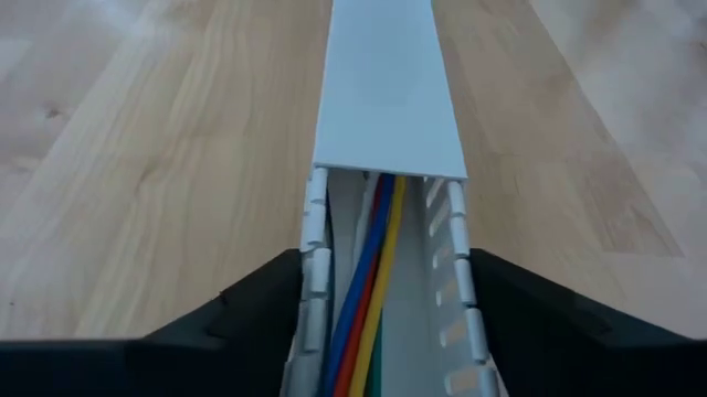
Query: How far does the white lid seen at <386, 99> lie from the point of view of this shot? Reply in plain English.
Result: The camera sees the white lid seen at <386, 99> at a depth of 12.6 cm.
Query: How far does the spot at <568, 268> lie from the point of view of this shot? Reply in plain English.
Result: The camera sees the spot at <568, 268> at a depth of 15.7 cm.
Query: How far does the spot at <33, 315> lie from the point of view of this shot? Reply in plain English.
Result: The camera sees the spot at <33, 315> at a depth of 11.8 cm.
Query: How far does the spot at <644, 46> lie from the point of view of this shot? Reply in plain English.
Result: The camera sees the spot at <644, 46> at a depth of 30.9 cm.
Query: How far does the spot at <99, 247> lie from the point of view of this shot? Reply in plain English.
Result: The camera sees the spot at <99, 247> at a depth of 13.5 cm.
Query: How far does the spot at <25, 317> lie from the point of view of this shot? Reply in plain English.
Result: The camera sees the spot at <25, 317> at a depth of 11.7 cm.
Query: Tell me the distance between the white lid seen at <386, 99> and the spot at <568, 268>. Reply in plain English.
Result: The segment joining the white lid seen at <386, 99> and the spot at <568, 268> has a length of 11.0 cm.
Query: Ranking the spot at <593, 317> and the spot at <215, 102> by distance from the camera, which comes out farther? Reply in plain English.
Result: Between the spot at <593, 317> and the spot at <215, 102>, the object deeper in the scene is the spot at <215, 102>.
